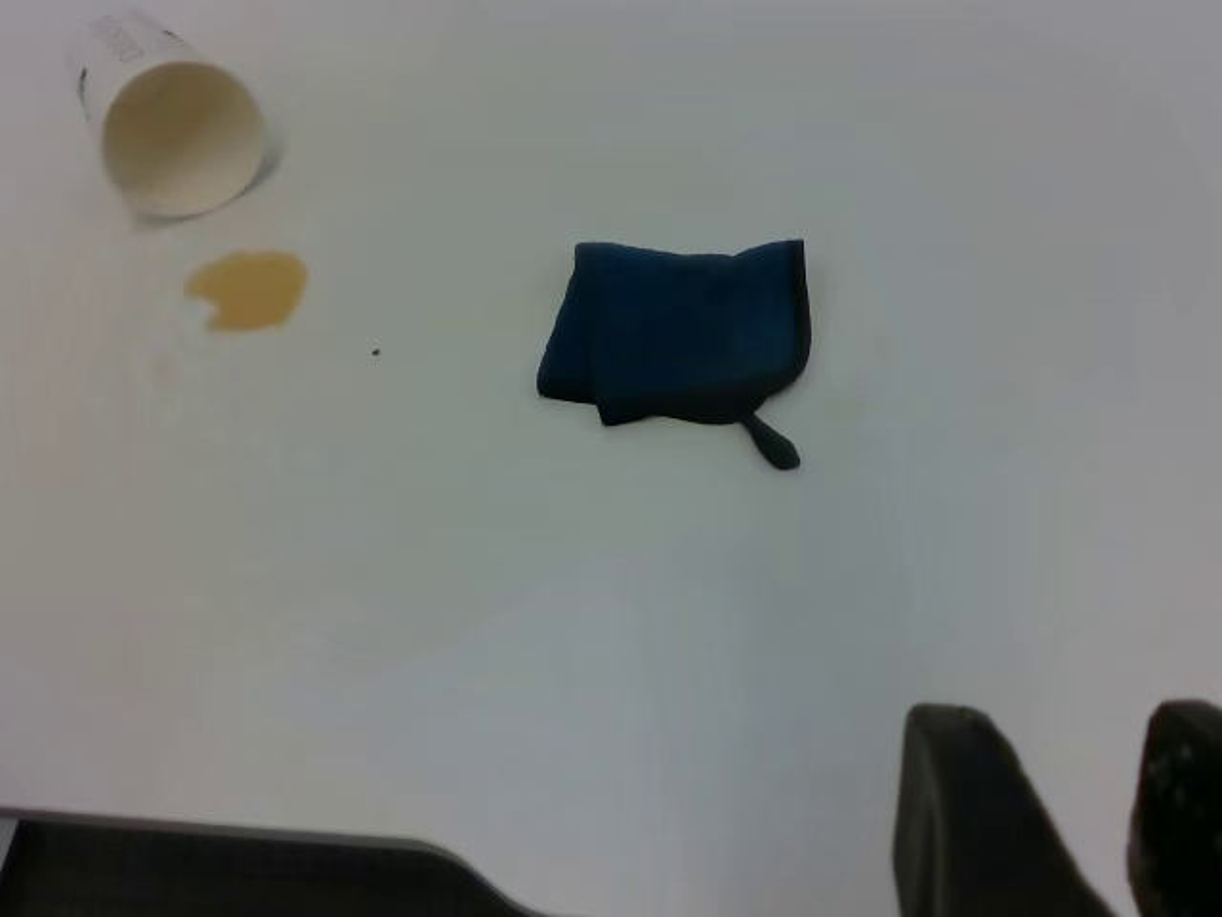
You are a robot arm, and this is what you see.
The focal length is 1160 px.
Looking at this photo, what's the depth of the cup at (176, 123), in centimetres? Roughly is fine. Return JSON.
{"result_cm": 66}
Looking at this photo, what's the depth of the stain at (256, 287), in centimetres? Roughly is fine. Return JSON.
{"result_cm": 64}
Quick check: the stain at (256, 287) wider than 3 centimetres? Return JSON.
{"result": true}
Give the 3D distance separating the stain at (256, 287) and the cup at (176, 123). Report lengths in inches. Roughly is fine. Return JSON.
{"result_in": 4}
